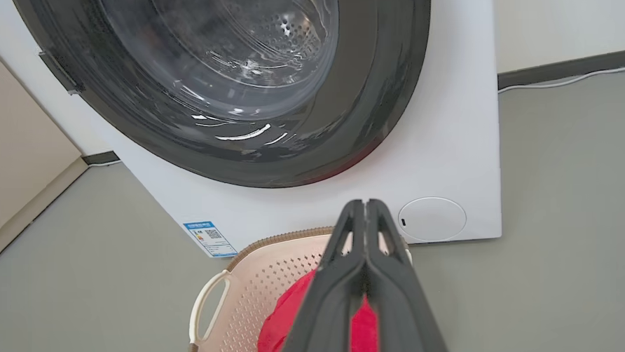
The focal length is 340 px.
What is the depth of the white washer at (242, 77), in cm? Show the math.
Actual size ≈ 56.4 cm
Opposite edges: (58, 77), (495, 77)
Size in pixels = 495 − 58 = 437 px
Distance from the camera = focal length × actual size ÷ size in pixels = 340 × 56.4 ÷ 437 = 43.9 cm
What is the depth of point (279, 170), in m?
0.492
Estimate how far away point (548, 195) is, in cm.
63.6
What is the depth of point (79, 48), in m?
0.428
